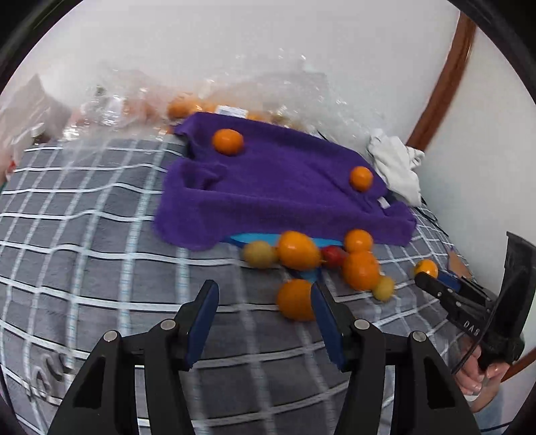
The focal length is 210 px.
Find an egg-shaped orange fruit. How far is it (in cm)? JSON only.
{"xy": [298, 253], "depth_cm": 16.3}
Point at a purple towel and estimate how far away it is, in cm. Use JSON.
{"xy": [289, 177], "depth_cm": 27.2}
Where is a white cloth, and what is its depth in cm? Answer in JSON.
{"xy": [395, 160], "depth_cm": 38.1}
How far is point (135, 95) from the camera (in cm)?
21.6
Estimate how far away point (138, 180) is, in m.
0.18
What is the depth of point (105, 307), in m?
0.10
